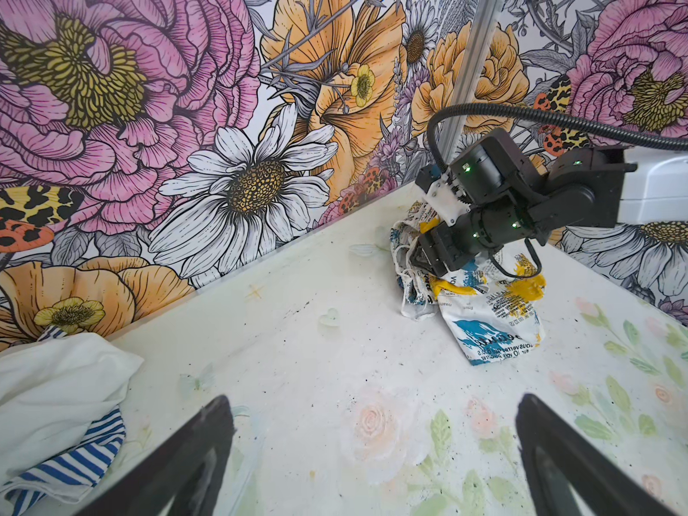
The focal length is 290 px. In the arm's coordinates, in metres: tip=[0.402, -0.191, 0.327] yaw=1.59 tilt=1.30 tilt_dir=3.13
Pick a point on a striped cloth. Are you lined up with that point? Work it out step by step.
Striped cloth: at (64, 477)
Spot straight below the gripper: below the picture
Error right in the picture ≈ -0.274 m
Error up in the picture ≈ 0.036 m
Picture right, in the arm's axes = (cos(yaw), sin(yaw)) = (cos(1.59), sin(1.59)) = (-0.019, 1.000)
Picture up, in the arm's axes = (-sin(yaw), cos(yaw)) = (-1.000, -0.019)
Move = error right * picture right + error up * picture up = -0.274 * (-0.019, 1.000) + 0.036 * (-1.000, -0.019) = (-0.031, -0.275) m
Target = tip + move = (0.402, -0.191) + (-0.031, -0.275) = (0.371, -0.466) m
Distance to move = sqrt((-0.031)^2 + (-0.275)^2) = 0.277 m
Lined up (within 0.02 m)? 0.277 >= 0.02, so no
